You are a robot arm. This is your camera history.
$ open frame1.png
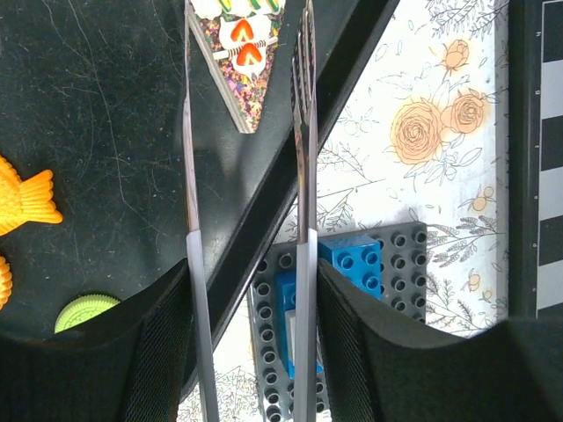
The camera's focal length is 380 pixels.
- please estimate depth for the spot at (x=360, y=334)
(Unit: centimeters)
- 7.7 cm
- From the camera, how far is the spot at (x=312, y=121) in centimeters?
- 14.7 cm
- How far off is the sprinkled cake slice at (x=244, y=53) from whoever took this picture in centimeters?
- 18.2 cm
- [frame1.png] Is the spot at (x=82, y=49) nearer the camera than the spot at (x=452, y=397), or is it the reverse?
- the spot at (x=452, y=397)
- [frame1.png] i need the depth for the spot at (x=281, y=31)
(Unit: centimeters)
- 21.9 cm
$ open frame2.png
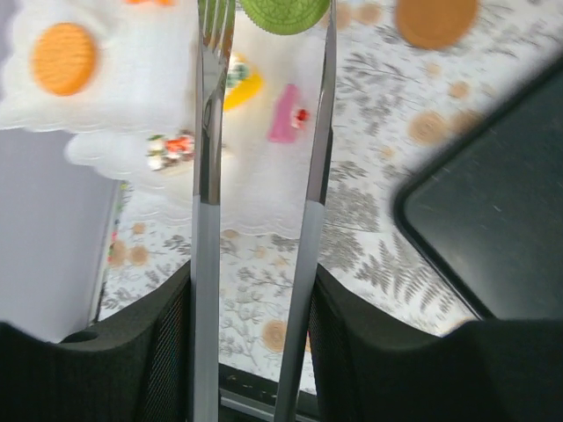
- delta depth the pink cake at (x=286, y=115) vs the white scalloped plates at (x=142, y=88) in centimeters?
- 21.9 cm
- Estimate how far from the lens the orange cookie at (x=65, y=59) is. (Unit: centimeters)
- 24.0 cm
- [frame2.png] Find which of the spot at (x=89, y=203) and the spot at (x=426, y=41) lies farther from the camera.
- the spot at (x=89, y=203)
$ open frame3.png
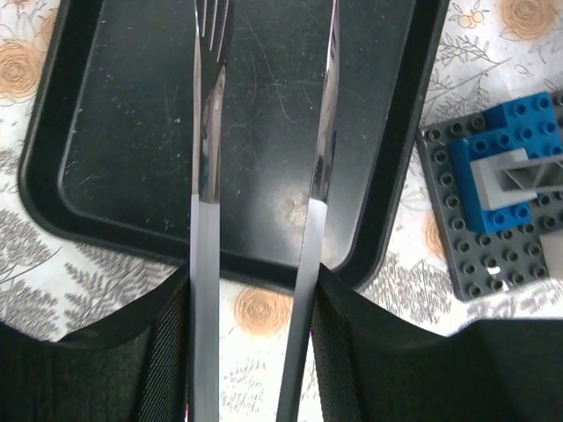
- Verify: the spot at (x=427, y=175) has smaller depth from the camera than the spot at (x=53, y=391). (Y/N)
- N
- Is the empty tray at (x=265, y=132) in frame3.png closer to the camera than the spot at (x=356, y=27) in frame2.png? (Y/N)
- Y
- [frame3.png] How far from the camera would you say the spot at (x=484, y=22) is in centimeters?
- 28.1 cm
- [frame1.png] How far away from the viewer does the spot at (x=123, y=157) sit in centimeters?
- 20.7 cm
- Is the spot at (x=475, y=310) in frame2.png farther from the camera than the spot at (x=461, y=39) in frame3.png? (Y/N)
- Y
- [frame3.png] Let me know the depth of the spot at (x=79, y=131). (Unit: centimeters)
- 25.2 cm
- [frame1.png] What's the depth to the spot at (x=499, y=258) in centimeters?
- 30.0 cm
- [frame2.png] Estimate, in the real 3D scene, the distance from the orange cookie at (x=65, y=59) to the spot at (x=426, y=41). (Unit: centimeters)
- 38.4 cm
